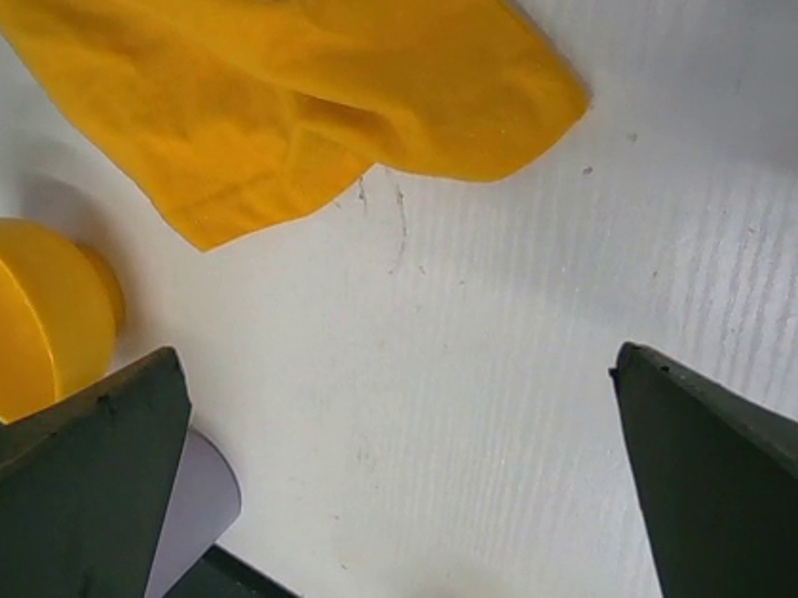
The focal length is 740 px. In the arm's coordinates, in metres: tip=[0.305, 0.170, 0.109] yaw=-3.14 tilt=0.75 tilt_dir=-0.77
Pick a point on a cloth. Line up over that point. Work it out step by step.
Cloth: at (246, 67)
Going straight down, the gripper lands at: (580, 224)
Offset right in the image ≈ -0.096 m
Offset up in the image ≈ 0.044 m
Image right, in the arm's axes = (cos(yaw), sin(yaw)) = (cos(-3.14), sin(-3.14)) = (-1.000, -0.002)
Image up, in the arm's axes = (-sin(yaw), cos(yaw)) = (0.002, -1.000)
Move = offset right · image right + offset up · image up = -0.096 · (-1.000, -0.002) + 0.044 · (0.002, -1.000) = (0.096, -0.044) m
New position = tip + move = (0.305, 0.170) + (0.096, -0.044) = (0.401, 0.126) m
Length of the move = √(0.096² + (-0.044)²) = 0.106 m
Lined up before the move (within 0.02 m)? 0.106 ≥ 0.02, so no
